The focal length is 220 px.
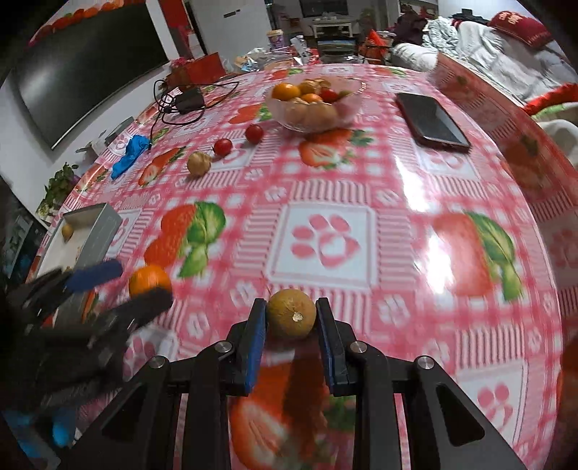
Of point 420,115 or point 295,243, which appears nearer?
point 295,243

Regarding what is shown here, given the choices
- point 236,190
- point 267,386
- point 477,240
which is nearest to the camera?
point 267,386

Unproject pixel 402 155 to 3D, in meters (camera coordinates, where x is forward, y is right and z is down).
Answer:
(0.194, 0.114, -0.094)

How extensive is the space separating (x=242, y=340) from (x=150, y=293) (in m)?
0.070

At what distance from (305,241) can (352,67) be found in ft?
1.696

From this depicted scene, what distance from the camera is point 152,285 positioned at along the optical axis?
0.133 meters

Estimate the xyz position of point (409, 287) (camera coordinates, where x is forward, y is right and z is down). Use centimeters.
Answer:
(12.6, 7.5, 2.5)

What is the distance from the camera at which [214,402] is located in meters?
0.048

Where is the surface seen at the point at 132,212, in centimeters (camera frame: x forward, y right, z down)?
(22.8, -20.2, -4.4)

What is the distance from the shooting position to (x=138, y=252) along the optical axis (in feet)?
0.611

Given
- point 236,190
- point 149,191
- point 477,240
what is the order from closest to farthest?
point 477,240, point 236,190, point 149,191

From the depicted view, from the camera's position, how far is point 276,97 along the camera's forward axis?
0.762 feet

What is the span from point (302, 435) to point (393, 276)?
11.2 cm

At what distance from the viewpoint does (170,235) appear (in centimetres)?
18.9

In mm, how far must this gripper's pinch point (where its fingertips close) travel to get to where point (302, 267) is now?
30

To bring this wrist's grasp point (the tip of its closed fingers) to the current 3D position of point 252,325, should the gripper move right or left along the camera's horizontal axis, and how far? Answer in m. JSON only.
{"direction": "left", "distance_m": 0.017}

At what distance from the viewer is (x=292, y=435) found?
0.090 m

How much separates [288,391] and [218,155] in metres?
0.255

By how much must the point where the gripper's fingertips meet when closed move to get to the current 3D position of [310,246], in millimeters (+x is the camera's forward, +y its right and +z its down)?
(26, 12, -37)

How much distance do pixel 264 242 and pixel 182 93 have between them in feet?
1.561

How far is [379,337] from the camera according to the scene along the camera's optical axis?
114 millimetres

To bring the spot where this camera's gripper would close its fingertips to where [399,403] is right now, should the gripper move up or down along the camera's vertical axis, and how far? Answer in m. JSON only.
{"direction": "down", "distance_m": 0.051}

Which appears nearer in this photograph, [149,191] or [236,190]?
[236,190]

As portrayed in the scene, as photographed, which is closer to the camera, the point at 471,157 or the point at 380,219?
the point at 380,219

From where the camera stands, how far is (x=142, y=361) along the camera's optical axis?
0.126 m

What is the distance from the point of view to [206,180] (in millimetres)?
224

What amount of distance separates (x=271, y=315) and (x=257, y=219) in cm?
9.4
